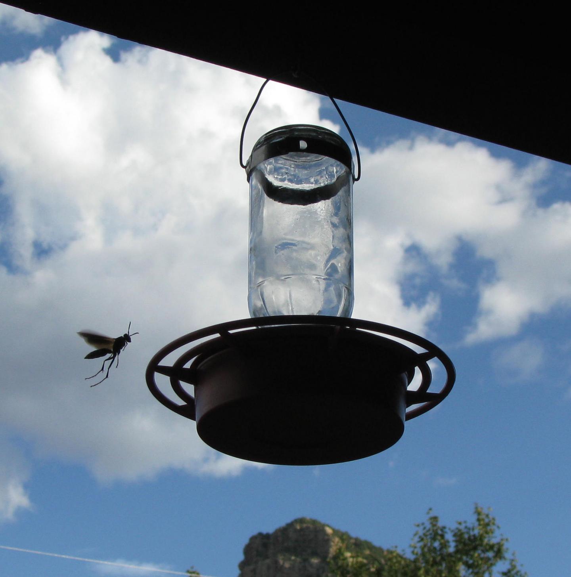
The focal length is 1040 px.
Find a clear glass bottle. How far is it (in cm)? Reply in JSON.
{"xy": [300, 223], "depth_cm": 76.2}
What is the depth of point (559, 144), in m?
0.653
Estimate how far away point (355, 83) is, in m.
0.617
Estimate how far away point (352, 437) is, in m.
0.567
